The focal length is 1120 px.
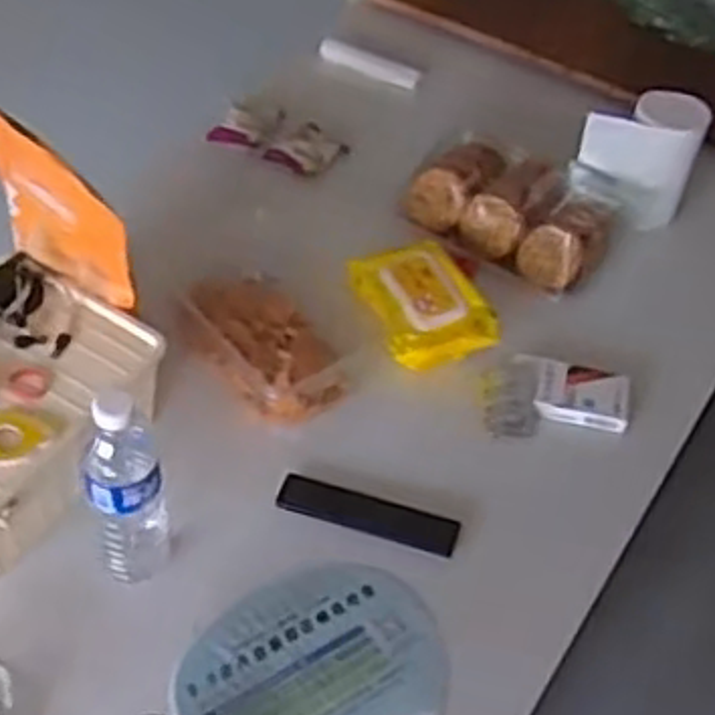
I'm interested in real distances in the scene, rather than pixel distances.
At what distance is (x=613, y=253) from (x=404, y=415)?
1.104 feet

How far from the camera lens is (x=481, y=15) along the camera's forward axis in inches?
65.37

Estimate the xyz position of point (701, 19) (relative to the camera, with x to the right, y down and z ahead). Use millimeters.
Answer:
(448, -439, 1523)

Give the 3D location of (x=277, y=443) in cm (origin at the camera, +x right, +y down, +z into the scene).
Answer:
(-7.4, 8.0, 103.5)

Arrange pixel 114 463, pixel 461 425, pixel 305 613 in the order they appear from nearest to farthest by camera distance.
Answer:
pixel 114 463 → pixel 305 613 → pixel 461 425

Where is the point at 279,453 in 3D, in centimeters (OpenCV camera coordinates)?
(-7.2, 8.9, 103.1)

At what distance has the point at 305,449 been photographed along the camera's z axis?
3.397ft

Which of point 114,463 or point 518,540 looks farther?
point 518,540

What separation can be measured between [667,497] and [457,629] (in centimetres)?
63.6

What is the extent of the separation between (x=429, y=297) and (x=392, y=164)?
257mm

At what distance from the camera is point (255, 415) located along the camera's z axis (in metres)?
1.049

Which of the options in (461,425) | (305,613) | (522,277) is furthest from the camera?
(522,277)

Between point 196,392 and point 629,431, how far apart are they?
41.4 cm

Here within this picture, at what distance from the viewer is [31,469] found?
88.6cm

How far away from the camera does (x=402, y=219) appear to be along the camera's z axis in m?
1.244

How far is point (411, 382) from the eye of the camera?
1.095 metres

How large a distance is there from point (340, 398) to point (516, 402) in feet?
0.556

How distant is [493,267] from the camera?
4.025 feet

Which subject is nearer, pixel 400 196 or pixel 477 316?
pixel 477 316

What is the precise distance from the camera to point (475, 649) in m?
0.903

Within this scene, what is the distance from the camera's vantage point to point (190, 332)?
3.602 ft

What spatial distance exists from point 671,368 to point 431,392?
0.815ft

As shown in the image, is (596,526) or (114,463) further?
(596,526)
